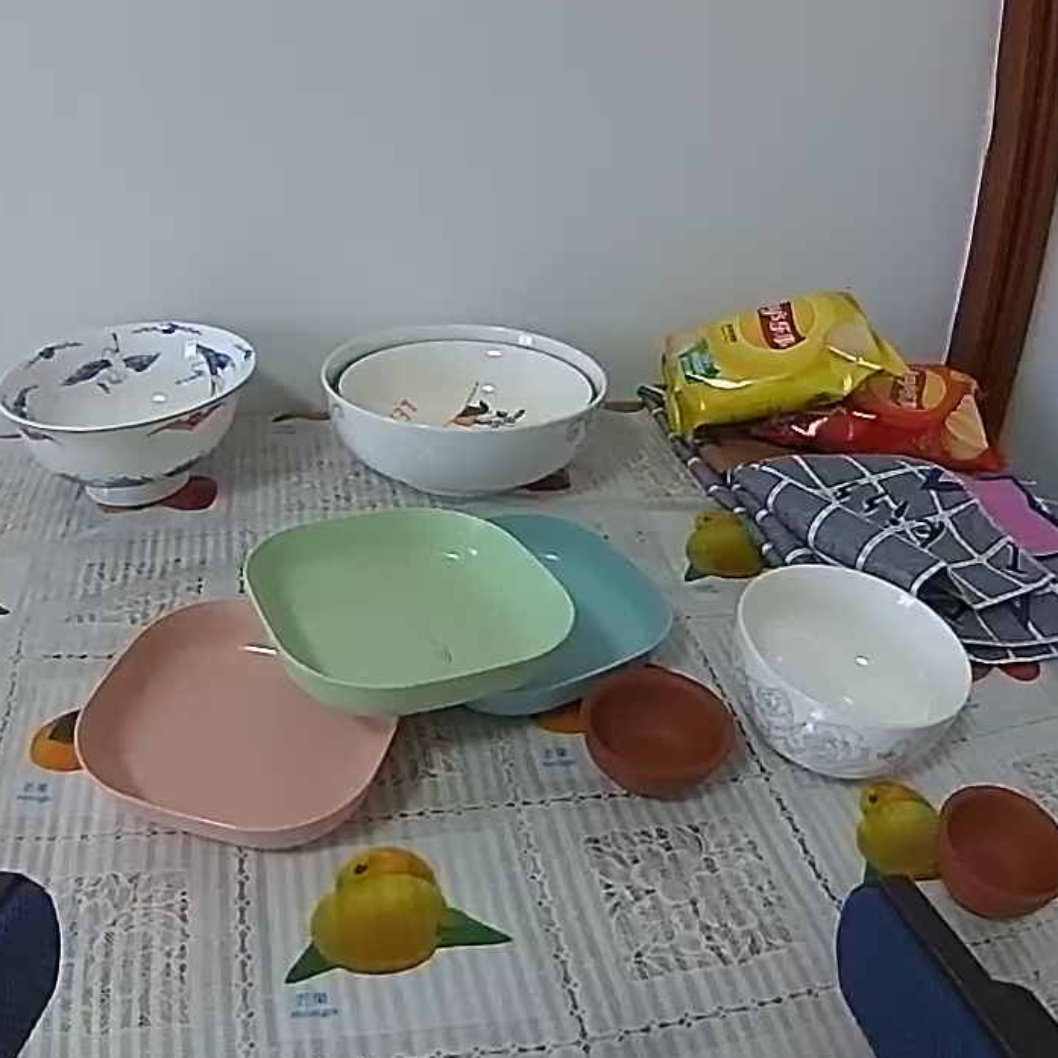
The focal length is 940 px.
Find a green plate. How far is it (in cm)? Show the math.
Position in the image: (386, 610)
Opposite edges: (271, 634), (558, 582)
Size in pixels = √((558 − 271)² + (634 − 582)²) = 292 px
True size ≈ 14.0 cm
Depth = focal length × true size / size in pixels = 940 × 14.0 / 292 = 45.1 cm
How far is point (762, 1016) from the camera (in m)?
0.323
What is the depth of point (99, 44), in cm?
54.8
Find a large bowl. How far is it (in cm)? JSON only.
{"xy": [125, 440], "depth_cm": 53.5}
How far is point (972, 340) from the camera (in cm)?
78.2
